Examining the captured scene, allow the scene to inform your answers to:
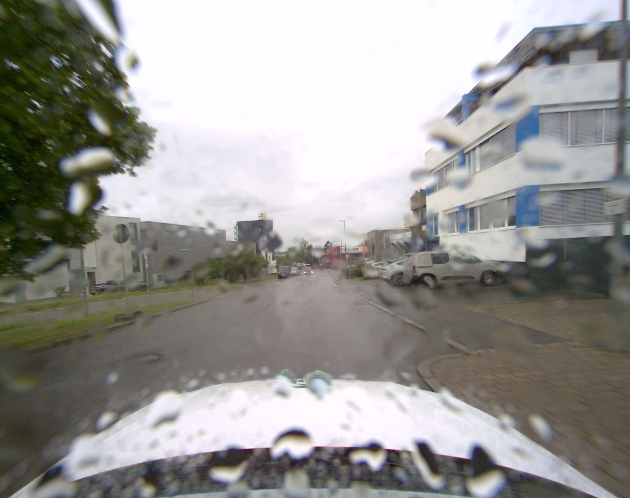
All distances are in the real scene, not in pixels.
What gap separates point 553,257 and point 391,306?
685 cm

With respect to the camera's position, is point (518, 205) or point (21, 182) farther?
point (518, 205)

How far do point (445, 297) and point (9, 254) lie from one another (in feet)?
39.1

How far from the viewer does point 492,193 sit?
50.3ft

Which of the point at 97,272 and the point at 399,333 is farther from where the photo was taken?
the point at 97,272

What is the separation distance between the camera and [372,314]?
907cm

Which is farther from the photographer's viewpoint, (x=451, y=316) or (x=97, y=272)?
(x=97, y=272)

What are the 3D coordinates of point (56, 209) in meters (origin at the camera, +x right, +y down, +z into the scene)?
(-5.54, -0.83, 6.11)

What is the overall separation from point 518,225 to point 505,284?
2.60 metres

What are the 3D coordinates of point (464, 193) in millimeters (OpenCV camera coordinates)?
(8708, -3155, 18109)

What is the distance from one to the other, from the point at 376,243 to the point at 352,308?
58.5 m

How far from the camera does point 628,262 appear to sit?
4.93 metres

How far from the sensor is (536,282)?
12470 mm

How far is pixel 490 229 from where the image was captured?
1611cm

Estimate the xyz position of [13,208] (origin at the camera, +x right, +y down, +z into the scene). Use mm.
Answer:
(-5868, -784, 5502)

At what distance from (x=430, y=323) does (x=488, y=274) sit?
336 inches

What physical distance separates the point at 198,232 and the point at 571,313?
4687cm

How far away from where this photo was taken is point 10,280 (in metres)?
6.23

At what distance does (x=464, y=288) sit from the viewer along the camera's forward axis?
43.8 ft

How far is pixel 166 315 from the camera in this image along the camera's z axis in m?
9.45

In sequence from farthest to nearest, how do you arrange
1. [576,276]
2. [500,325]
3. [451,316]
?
[576,276]
[451,316]
[500,325]

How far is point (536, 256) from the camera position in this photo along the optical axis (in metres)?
12.5

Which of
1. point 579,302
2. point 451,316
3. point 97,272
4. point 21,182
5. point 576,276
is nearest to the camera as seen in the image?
point 21,182
